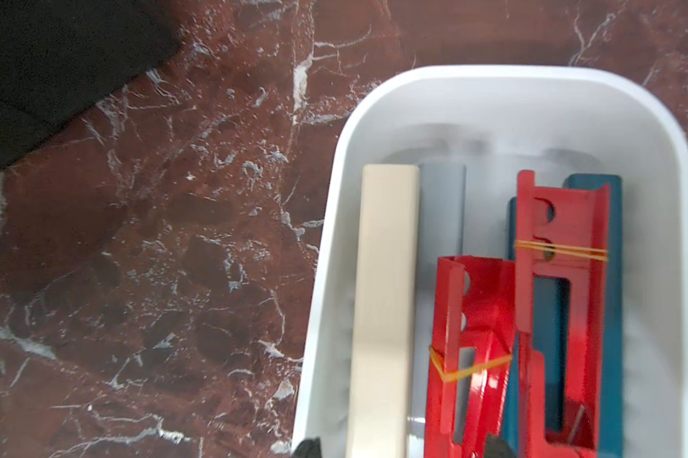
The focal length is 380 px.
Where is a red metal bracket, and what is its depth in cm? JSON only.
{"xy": [562, 217], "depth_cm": 19.4}
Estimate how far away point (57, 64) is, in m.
0.259
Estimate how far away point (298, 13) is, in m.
0.291
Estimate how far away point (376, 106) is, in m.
0.198
